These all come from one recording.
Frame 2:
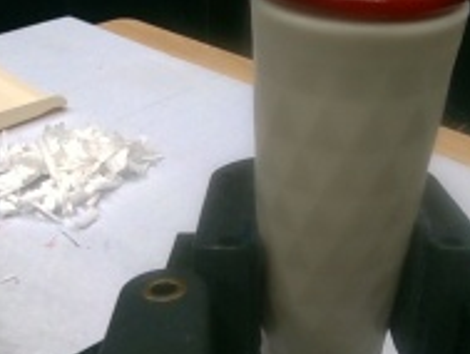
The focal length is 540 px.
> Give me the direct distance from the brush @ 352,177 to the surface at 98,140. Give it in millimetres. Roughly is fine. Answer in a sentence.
Going straight from the brush @ 352,177 to the surface at 98,140 covers 415 millimeters.
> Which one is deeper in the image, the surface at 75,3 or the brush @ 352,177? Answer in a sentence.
Of the brush @ 352,177 and the surface at 75,3, the camera is farther from the surface at 75,3.
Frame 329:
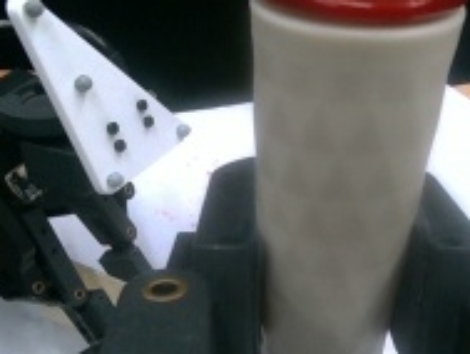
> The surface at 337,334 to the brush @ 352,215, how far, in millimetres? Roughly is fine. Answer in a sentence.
The Euclidean distance from the surface at 337,334 to the brush @ 352,215 measures 24 millimeters.
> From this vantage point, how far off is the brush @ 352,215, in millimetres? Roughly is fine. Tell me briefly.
Measured from the camera, the brush @ 352,215 is 73 millimeters away.
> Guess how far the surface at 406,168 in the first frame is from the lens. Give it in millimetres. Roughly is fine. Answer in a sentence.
Measured from the camera, the surface at 406,168 in the first frame is 71 millimeters away.
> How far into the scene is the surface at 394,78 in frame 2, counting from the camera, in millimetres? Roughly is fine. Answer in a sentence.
From the lens, the surface at 394,78 in frame 2 is about 63 millimeters away.
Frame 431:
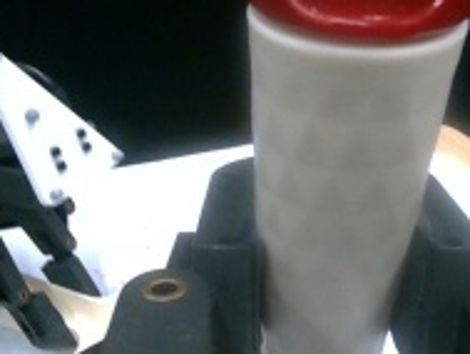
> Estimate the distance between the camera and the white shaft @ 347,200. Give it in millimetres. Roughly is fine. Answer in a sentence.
Seen from the camera, the white shaft @ 347,200 lies at a depth of 71 millimeters.
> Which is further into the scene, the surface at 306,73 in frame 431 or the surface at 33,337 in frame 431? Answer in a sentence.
Between the surface at 306,73 in frame 431 and the surface at 33,337 in frame 431, the one lying at greater depth is the surface at 33,337 in frame 431.
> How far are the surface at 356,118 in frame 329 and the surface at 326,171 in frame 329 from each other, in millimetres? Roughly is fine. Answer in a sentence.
Measured point to point, the surface at 356,118 in frame 329 and the surface at 326,171 in frame 329 are 8 millimeters apart.
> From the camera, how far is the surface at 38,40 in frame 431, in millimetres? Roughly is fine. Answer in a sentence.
The surface at 38,40 in frame 431 lies at roughly 1054 millimeters from the camera.
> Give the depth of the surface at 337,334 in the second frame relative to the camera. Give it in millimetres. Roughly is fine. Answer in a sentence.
Seen from the camera, the surface at 337,334 in the second frame lies at a depth of 86 millimeters.
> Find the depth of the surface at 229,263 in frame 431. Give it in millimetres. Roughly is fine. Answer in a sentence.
The surface at 229,263 in frame 431 is at a depth of 79 millimeters.
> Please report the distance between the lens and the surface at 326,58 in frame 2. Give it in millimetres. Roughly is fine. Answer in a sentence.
The surface at 326,58 in frame 2 is at a depth of 62 millimeters.
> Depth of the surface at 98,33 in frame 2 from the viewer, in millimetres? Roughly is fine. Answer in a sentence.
From where the picture was taken, the surface at 98,33 in frame 2 is about 705 millimeters away.
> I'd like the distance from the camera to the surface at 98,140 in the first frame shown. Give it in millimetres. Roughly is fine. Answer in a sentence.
Seen from the camera, the surface at 98,140 in the first frame shown lies at a depth of 463 millimeters.
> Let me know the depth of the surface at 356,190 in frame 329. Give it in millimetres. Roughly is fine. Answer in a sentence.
The range from the camera to the surface at 356,190 in frame 329 is 71 millimeters.
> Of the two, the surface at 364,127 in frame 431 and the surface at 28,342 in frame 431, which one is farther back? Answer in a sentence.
Comparing how far the surface at 364,127 in frame 431 and the surface at 28,342 in frame 431 are from the camera, the farther is the surface at 28,342 in frame 431.
